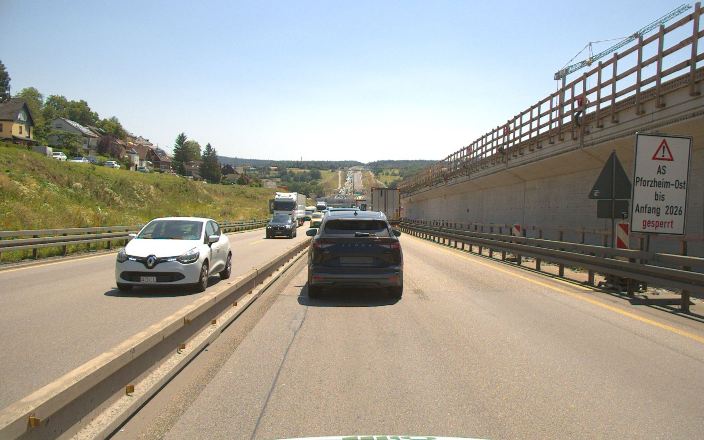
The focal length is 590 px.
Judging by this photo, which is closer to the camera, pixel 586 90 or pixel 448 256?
pixel 586 90

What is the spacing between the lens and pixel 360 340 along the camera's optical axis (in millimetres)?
7361

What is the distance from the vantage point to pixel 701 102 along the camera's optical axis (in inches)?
562

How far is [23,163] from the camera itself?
44.0m

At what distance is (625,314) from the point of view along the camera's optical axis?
9603 mm

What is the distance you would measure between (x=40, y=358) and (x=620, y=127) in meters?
17.3

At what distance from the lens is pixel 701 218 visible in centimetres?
1593

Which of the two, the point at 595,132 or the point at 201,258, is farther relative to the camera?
the point at 595,132

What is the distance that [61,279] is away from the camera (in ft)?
45.9

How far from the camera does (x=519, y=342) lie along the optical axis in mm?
7370

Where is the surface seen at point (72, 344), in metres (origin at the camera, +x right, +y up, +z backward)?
(-3.39, -1.45, -7.03)

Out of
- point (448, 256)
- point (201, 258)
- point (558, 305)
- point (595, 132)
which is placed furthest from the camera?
point (448, 256)

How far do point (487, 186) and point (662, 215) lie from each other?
1090 inches

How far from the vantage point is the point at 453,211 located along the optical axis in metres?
54.3

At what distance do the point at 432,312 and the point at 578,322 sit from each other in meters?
2.21

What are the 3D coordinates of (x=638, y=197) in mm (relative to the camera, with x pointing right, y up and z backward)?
(5839, 374, -12294)

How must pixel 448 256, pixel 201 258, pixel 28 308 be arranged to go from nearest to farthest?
pixel 28 308 → pixel 201 258 → pixel 448 256

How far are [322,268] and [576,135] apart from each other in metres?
15.1

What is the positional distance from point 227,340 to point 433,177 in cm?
5261

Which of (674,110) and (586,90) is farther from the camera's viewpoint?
(586,90)

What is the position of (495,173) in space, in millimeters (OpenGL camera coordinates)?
(7921, 2360, -33957)

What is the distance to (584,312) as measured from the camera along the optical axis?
974 centimetres

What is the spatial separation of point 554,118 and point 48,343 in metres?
21.3
